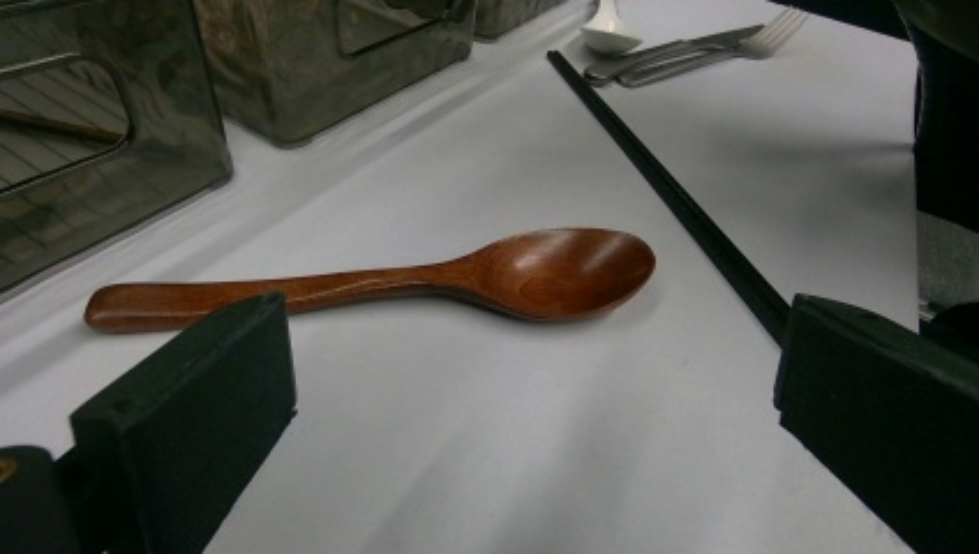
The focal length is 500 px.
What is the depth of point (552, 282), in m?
0.179
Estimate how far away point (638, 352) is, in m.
0.176
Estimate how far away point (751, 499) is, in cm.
14.5
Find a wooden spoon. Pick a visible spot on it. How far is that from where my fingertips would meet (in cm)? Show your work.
Where the fingertips would meet: at (532, 310), depth ≈ 11.4 cm
Wooden spoon: at (382, 280), depth ≈ 16.8 cm
Ahead = object depth − fingertip depth = 16.8 − 11.4 = 5.4 cm
Right of the fingertips ≈ -4.6 cm
Down from the fingertips ≈ -0.6 cm
Straight-line distance = √(ahead² + right² + down²) = √(5.4² + (-4.6)² + (-0.6)²) = 7.1 cm
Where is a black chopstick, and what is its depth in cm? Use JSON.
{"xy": [670, 183], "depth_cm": 24.4}
